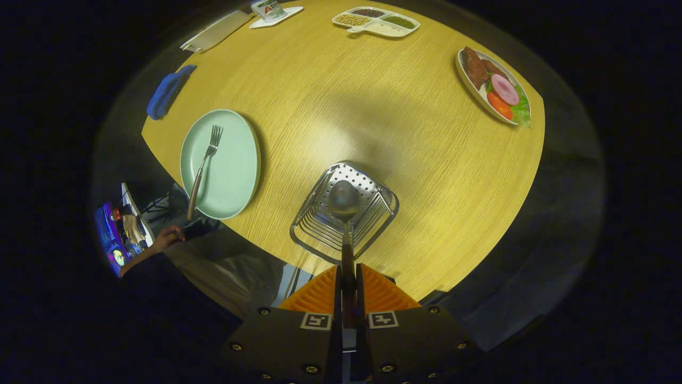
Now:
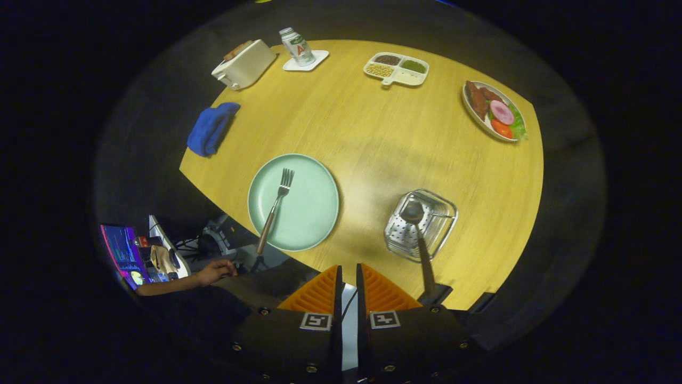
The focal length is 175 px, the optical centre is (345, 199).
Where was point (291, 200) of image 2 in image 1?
[218, 160]
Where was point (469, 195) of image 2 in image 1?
[436, 175]
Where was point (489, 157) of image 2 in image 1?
[475, 132]
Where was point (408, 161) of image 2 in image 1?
[357, 118]
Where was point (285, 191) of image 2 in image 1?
[213, 150]
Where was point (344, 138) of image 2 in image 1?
[283, 88]
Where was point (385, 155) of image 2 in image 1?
[328, 109]
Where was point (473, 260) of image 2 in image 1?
[426, 253]
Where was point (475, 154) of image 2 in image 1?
[456, 124]
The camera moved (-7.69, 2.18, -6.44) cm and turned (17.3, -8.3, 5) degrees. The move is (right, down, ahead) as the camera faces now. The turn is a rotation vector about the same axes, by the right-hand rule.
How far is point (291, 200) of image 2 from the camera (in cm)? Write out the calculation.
Same point in image 1: (218, 160)
Lens distortion: too large to triangulate
Depth by eye ≈ 34.4 cm
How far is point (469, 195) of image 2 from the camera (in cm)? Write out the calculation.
Same point in image 1: (436, 175)
Lens distortion: too large to triangulate
Depth by eye ≈ 27.7 cm
